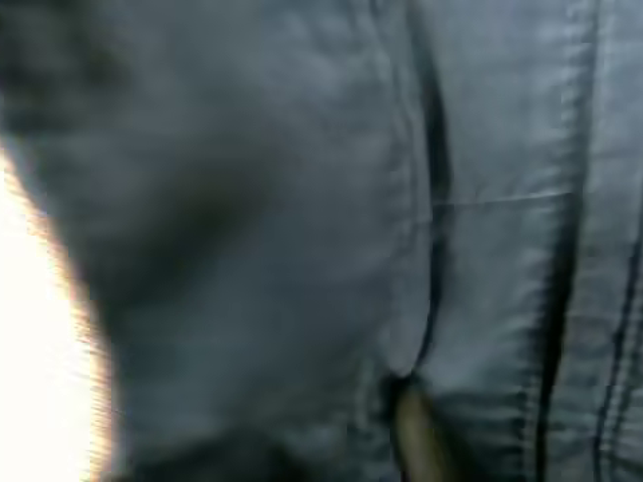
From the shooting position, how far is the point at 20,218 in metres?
0.110

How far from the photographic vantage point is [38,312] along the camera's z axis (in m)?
0.115

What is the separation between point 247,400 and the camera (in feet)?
0.280

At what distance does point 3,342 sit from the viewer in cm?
11.8

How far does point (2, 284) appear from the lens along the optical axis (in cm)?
11.4

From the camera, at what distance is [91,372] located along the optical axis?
117 millimetres

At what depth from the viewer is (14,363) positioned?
0.390ft
